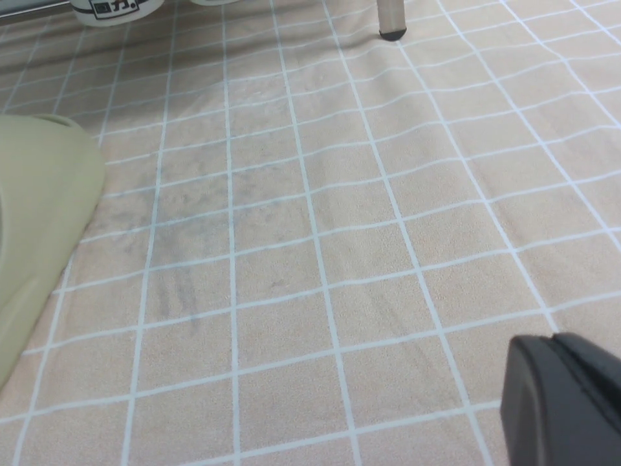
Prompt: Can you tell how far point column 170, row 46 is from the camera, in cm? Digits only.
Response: 53.7

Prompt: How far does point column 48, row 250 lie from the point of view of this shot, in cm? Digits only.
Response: 32.1

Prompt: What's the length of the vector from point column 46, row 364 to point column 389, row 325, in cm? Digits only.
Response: 16.9

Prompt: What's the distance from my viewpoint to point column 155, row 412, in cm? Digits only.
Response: 26.0

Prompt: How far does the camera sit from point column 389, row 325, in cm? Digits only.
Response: 27.2

